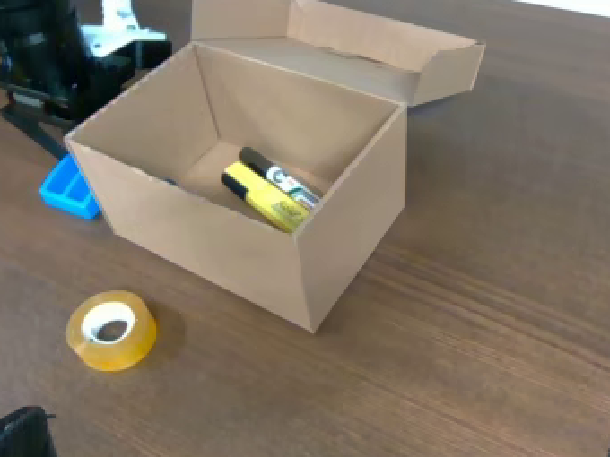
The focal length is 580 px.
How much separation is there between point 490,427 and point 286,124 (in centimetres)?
27.5

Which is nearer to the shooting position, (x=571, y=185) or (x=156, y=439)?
(x=156, y=439)

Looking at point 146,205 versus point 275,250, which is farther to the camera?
point 146,205

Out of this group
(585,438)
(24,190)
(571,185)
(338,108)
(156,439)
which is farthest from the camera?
(24,190)

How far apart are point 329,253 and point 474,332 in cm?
11.1

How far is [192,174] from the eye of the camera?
0.52 m

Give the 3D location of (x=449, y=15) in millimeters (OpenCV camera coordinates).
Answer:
(163, -240, 642)

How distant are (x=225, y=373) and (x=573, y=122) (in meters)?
0.37

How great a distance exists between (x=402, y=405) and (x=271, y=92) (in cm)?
25.4

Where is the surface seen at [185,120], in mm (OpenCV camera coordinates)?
(-100, -92, 500)

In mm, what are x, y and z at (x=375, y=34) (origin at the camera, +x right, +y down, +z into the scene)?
(65, -177, 527)

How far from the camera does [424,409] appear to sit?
353 mm

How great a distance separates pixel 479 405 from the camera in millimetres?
350

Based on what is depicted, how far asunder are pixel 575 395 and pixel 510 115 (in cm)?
26.8

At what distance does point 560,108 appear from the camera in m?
0.52

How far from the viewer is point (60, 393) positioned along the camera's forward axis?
393mm

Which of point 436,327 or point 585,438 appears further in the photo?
point 436,327

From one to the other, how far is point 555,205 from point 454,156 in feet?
0.31

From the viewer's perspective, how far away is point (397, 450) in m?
0.34

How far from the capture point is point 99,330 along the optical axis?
40.9 cm

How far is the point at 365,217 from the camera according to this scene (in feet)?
1.32

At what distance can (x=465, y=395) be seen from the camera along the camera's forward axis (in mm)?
355

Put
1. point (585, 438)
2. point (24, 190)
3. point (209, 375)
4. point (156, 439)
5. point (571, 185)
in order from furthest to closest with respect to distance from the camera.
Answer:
point (24, 190)
point (571, 185)
point (209, 375)
point (156, 439)
point (585, 438)
